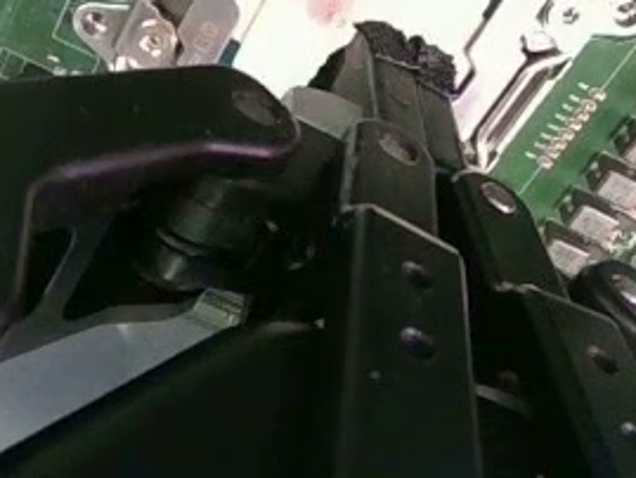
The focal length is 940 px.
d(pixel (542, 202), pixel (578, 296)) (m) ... 0.099
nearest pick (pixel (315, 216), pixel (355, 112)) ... pixel (315, 216)
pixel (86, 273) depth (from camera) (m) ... 0.103
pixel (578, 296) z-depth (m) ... 0.119
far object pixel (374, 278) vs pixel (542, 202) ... pixel (542, 202)
